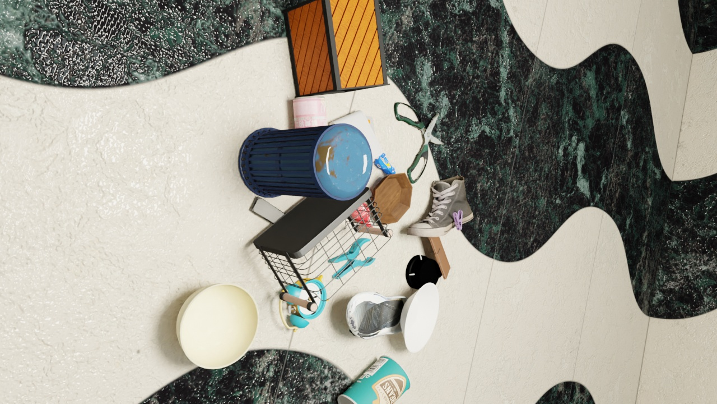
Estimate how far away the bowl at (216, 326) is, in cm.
92.7
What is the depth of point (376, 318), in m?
1.170
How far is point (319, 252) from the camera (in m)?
0.943
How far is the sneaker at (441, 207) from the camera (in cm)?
130.4
